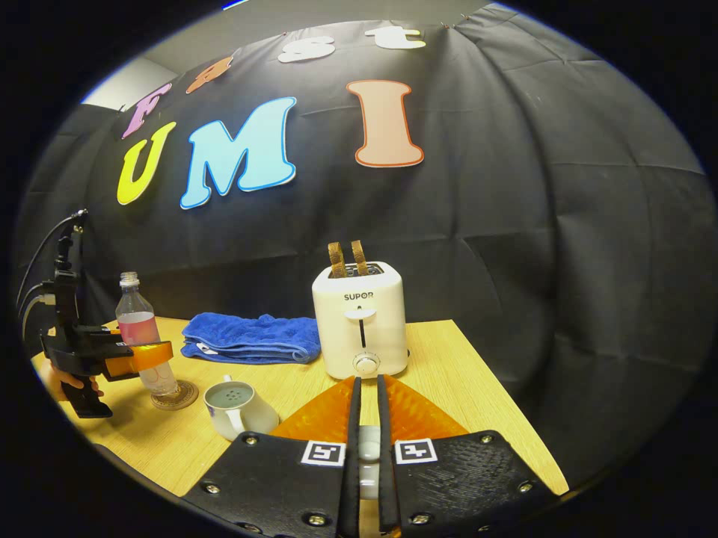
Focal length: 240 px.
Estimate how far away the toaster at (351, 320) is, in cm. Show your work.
Actual size ≈ 11.6 cm
Endpoints: (317, 324), (404, 316)
Apparent size = sqrt((404 - 317)^2 + (324 - 316)^2) = 87 px
Distance = focal length * actual size / apparent size = 240 * 11.6 / 87 = 32.0 cm
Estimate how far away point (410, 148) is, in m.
0.478
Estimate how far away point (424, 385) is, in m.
0.290
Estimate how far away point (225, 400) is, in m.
0.185
